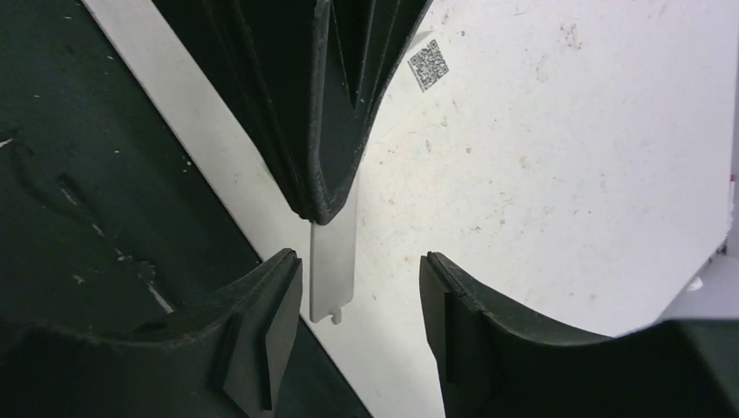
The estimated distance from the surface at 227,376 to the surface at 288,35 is sixty-eight millimetres.
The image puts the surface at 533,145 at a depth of three hundred seventy-two millimetres.
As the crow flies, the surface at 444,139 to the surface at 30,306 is two hundred ninety-two millimetres.
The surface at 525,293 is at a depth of four hundred twenty-four millimetres.
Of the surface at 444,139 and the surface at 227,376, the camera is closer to the surface at 227,376.
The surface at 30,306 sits two hundred millimetres from the camera.
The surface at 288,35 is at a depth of seventy-two millimetres.
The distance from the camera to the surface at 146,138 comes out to two hundred eleven millimetres.
